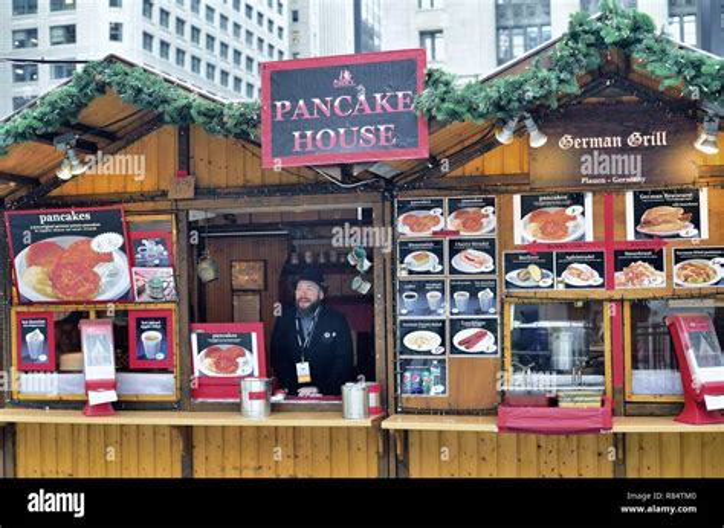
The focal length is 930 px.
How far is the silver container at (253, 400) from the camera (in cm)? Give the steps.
Edge pixels: (255, 377), (255, 418)
True size ≈ 34.9 cm
Apparent size = 418 - 377 = 41 px
Distance = focal length · true size / apparent size = 930 · 34.9 / 41 = 791.6 cm
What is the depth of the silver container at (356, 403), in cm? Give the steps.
Edge pixels: (355, 381), (355, 420)
True size ≈ 31.7 cm
Apparent size = 420 - 381 = 39 px
Distance = focal length · true size / apparent size = 930 · 31.7 / 39 = 755.9 cm
